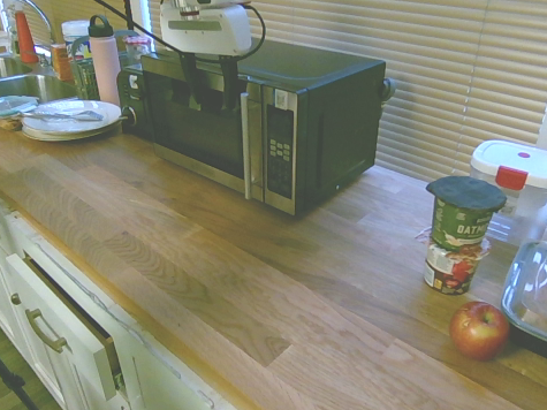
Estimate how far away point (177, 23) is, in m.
0.791
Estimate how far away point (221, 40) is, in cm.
73.2
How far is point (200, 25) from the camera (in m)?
0.754
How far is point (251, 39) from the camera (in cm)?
73.0
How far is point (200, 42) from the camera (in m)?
0.768
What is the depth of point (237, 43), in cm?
71.2
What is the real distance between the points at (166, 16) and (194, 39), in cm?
7.5
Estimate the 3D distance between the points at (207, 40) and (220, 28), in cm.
4.0
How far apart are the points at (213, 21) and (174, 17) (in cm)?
9.9
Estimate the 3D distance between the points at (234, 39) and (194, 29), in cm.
10.0
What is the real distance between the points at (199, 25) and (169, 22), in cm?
8.2
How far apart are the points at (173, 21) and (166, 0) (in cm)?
4.4
